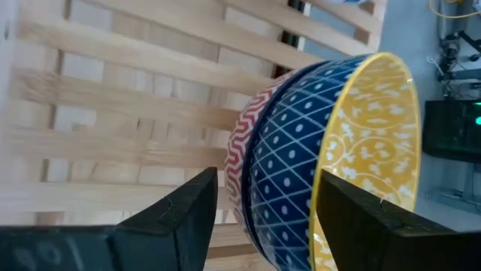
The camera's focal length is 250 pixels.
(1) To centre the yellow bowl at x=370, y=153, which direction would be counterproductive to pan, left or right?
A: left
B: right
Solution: A
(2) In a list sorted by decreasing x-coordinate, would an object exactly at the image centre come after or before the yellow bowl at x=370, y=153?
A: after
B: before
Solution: A
